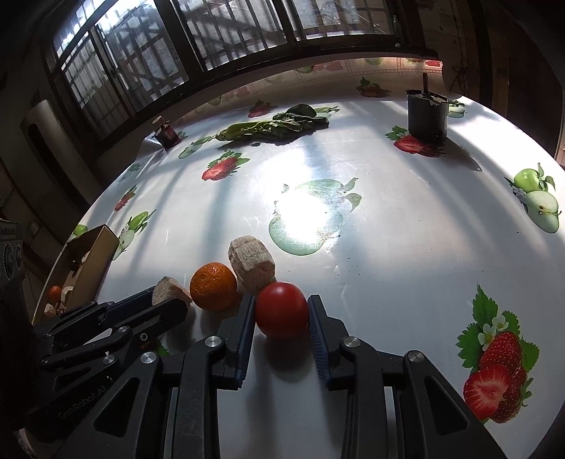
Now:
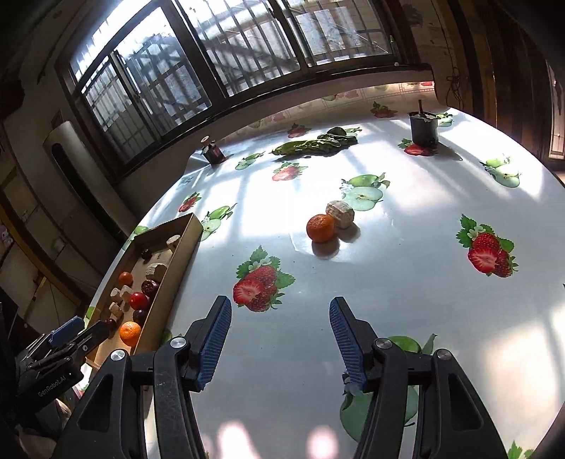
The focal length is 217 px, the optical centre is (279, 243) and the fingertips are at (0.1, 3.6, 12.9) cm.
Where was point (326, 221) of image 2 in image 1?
[215, 283]
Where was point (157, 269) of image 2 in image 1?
[67, 295]
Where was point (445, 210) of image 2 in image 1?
[450, 276]
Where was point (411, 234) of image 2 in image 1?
[370, 328]
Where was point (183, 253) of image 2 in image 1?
[90, 276]
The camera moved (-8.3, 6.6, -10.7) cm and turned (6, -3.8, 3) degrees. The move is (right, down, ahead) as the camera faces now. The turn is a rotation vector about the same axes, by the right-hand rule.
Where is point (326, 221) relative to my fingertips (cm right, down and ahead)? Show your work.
Same point in image 1: (215, 283)
Lens distortion: small
Without the rotation = (215, 283) rotated by (-6, 3.8, -3) degrees = (232, 309)
Shift in x = 232 − 326 = -94 px
Pixels from centre = 232 − 279 = -47 px
Depth = (focal length × move right − pixels from centre × move ahead) / shift = (217 × (-8.3) − (-47) × (-10.7)) / (-94) = (-1801.1 − 502.9) / (-94) = -2304 / (-94) = 24.5 cm
Right of the camera ≈ 5.5 cm
Down from the camera ≈ -2.6 cm
From the fingertips = (right, down, depth) − fingertips = (5.5, -2.6, 24.5) − (0.1, 3.6, 12.9) = (5.4, -6.2, 11.6) cm
Is that point where the fingertips would close? no
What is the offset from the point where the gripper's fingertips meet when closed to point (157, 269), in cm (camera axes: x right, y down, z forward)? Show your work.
Same point in image 1: (67, 295)
Lens distortion: too large to triangulate
Depth ≈ 30.0 cm
Right of the camera ≈ -19.1 cm
Down from the camera ≈ 4.0 cm
From the fingertips = (right, down, depth) − fingertips = (-19.1, 4.0, 30.0) − (0.1, 3.6, 12.9) = (-19.2, 0.4, 17.1) cm
Is that point where the fingertips would close? no
